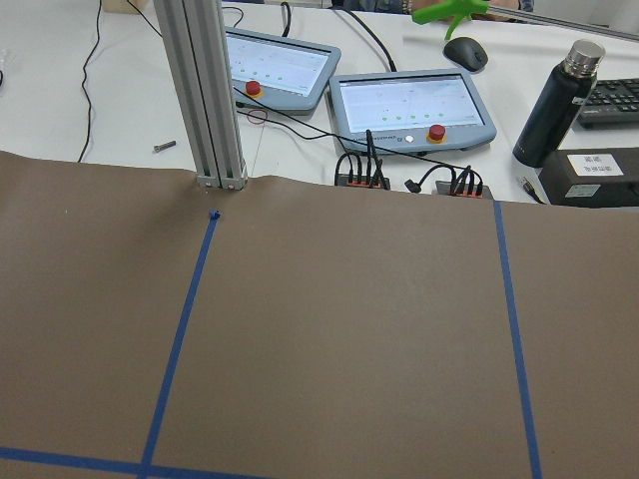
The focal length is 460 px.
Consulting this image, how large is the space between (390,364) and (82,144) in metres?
0.710

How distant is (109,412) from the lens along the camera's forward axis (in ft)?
1.609

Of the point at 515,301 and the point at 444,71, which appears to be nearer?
the point at 515,301

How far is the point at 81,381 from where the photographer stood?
509 mm

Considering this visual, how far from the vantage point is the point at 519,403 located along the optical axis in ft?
1.666

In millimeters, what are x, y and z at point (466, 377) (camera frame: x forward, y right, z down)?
(523, 165, 159)

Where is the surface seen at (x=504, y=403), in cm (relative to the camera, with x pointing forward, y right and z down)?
(50.7, 20.2, 18.2)

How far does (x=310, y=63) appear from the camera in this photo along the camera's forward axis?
98.5 centimetres

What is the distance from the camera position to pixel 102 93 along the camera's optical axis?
0.961m

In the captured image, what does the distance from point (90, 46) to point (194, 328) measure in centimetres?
83.5

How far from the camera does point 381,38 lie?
1.105m

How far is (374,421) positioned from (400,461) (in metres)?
0.046

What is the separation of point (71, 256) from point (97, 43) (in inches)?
27.06

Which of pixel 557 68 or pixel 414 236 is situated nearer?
pixel 414 236

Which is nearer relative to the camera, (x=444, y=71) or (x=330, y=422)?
(x=330, y=422)

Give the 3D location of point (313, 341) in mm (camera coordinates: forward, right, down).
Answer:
(543, -9, 122)

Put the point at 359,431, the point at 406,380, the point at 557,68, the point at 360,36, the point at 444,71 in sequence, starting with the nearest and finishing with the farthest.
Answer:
the point at 359,431
the point at 406,380
the point at 557,68
the point at 444,71
the point at 360,36

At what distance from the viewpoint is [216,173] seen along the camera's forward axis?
2.122 feet

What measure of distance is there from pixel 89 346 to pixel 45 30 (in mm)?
911

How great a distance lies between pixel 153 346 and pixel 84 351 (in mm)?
77

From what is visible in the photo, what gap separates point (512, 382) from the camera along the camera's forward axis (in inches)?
20.51

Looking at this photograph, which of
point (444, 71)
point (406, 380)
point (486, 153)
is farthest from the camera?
point (444, 71)

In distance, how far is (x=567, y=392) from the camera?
0.516 meters
